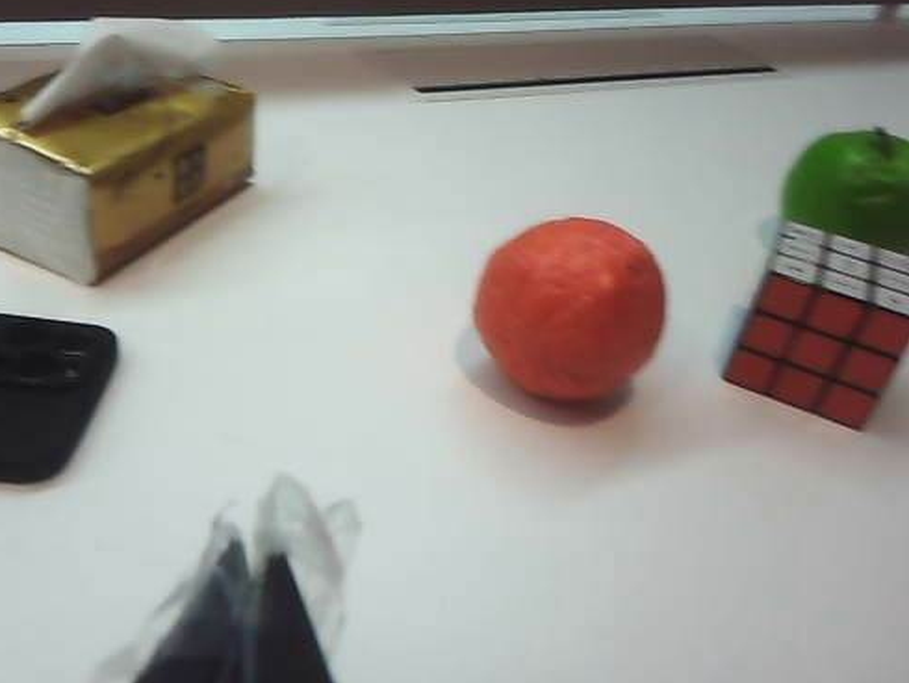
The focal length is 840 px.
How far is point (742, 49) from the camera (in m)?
0.82
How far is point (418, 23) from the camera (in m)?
0.78
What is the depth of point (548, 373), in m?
0.32
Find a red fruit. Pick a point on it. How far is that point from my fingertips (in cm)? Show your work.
Where the fingertips would meet: pixel (250, 579), depth ≈ 9.5 cm
Red fruit: pixel (570, 309), depth ≈ 30.9 cm
Forward = object depth − fingertip depth = 30.9 − 9.5 = 21.4 cm
Right of the fingertips ≈ 9.6 cm
Down from the fingertips ≈ -1.3 cm
Straight-line distance = √(forward² + right² + down²) = √(21.4² + 9.6² + (-1.3)²) = 23.5 cm
